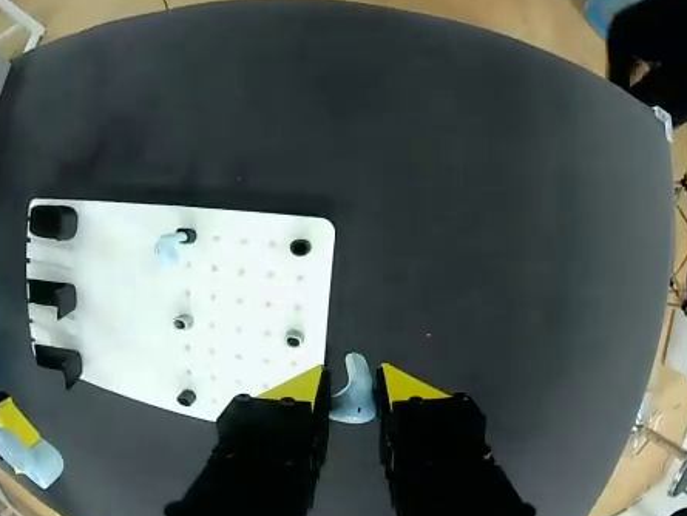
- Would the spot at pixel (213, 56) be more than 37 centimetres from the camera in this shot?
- no
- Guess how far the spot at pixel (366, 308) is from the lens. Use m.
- 0.212 metres
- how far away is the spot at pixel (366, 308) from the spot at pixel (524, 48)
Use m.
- 0.252 metres
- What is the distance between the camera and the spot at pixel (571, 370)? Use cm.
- 21.9 centimetres
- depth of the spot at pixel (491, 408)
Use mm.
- 219 millimetres
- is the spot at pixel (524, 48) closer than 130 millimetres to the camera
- no
